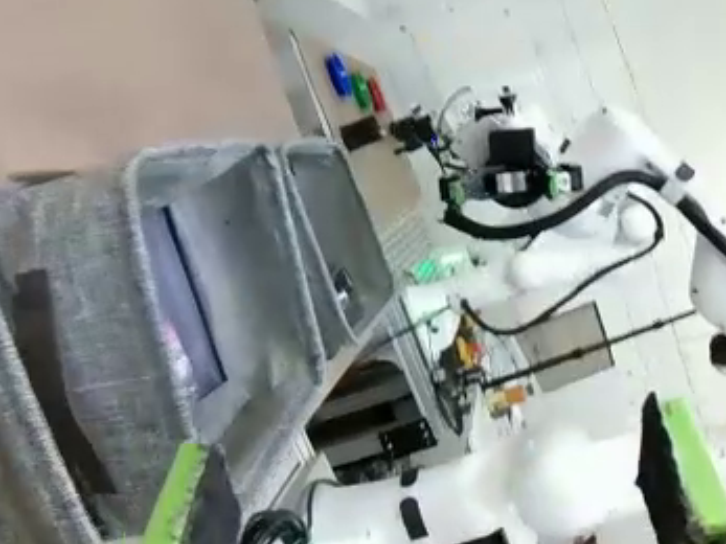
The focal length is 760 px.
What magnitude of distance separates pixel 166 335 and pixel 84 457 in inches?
3.37

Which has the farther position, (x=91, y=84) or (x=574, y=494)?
(x=574, y=494)

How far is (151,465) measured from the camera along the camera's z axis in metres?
0.38

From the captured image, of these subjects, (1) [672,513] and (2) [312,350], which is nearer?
(1) [672,513]

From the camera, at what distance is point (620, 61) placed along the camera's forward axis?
10.385 ft

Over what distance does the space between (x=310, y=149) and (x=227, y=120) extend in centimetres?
10.5

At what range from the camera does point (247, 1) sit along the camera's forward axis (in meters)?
1.08

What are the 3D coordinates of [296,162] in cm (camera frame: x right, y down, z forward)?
(-8.8, -14.3, 98.2)

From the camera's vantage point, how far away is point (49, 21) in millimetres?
538

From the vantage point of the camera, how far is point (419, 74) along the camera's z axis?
342.4cm

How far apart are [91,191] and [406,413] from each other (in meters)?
2.43

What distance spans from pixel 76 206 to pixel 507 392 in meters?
2.15

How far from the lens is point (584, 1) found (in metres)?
3.16

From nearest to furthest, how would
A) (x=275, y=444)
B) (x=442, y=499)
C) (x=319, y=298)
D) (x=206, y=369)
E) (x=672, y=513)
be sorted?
(x=672, y=513), (x=275, y=444), (x=206, y=369), (x=319, y=298), (x=442, y=499)

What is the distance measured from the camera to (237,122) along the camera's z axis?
0.89 metres

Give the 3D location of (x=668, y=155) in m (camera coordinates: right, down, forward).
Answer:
(0.377, -0.142, 0.877)

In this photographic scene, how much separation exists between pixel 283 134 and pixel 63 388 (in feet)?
2.31

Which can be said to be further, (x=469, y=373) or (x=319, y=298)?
(x=469, y=373)

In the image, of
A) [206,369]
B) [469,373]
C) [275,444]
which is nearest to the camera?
[275,444]

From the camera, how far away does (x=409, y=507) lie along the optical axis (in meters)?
0.93

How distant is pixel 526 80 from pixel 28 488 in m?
3.27

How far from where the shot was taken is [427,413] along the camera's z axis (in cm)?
204.9

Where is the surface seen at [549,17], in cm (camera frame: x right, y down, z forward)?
(83.7, -114.6, 322.1)
